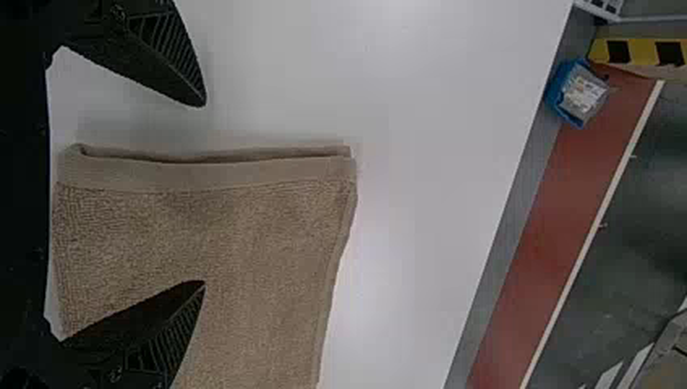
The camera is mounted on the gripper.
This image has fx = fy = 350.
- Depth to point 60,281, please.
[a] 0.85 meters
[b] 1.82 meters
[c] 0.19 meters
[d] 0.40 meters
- [c] 0.19 meters
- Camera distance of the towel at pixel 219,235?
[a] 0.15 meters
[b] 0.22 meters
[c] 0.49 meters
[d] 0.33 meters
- [b] 0.22 meters
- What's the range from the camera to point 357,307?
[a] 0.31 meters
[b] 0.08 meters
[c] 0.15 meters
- [a] 0.31 meters
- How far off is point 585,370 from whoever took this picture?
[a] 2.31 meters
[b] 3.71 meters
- [b] 3.71 meters
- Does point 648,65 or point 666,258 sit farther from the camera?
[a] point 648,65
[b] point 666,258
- [b] point 666,258
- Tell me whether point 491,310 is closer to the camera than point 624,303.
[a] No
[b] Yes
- [b] Yes
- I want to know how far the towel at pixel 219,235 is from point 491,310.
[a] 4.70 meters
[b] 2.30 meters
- [b] 2.30 meters
